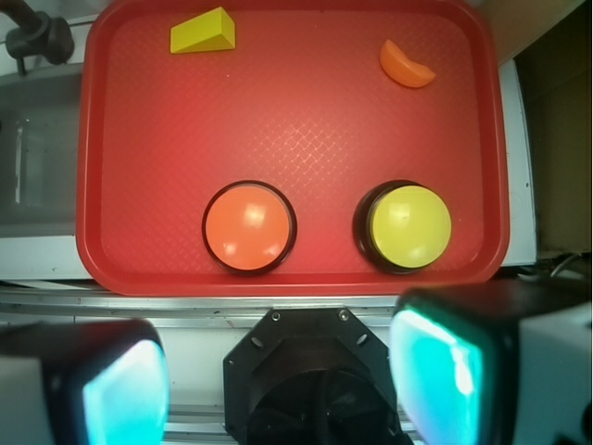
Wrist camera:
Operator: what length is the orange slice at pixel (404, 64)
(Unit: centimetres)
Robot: Approximately 5.6 cm
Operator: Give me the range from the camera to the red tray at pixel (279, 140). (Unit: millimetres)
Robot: Approximately 294 mm
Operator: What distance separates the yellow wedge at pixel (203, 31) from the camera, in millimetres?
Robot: Approximately 286 mm
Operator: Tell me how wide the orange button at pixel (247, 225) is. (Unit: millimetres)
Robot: Approximately 80 mm
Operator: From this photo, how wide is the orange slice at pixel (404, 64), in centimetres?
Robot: Approximately 2.3 cm
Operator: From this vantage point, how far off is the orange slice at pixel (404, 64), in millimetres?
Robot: Approximately 284 mm
